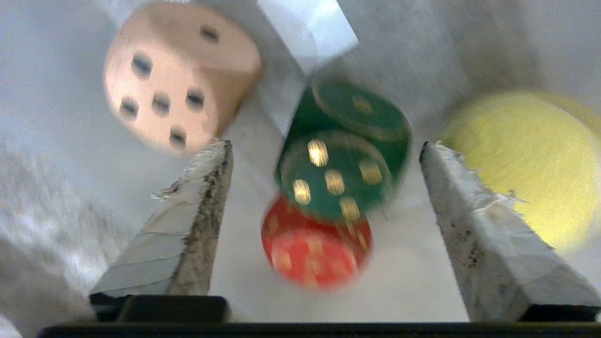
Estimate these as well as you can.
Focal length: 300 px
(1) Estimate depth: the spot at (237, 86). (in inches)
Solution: 5 in
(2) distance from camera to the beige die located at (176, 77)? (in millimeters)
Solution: 115 mm
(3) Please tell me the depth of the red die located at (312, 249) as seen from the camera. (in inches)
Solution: 6 in
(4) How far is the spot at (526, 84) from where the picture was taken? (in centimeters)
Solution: 14 cm
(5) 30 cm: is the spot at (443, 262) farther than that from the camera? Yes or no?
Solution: No
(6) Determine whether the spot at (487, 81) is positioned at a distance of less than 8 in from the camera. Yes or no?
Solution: Yes
